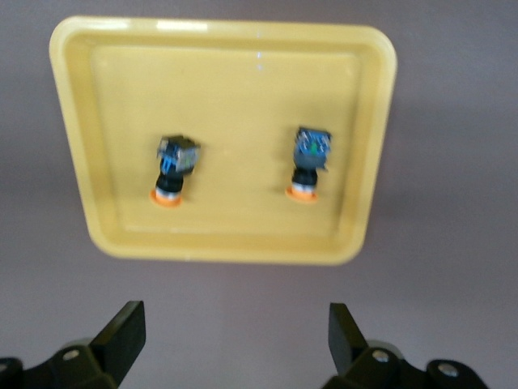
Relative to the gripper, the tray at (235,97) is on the left.
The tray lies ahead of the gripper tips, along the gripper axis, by 19.3 cm.
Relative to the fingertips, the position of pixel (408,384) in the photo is lower.
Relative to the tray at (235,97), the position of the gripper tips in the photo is lower.
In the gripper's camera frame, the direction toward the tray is up.
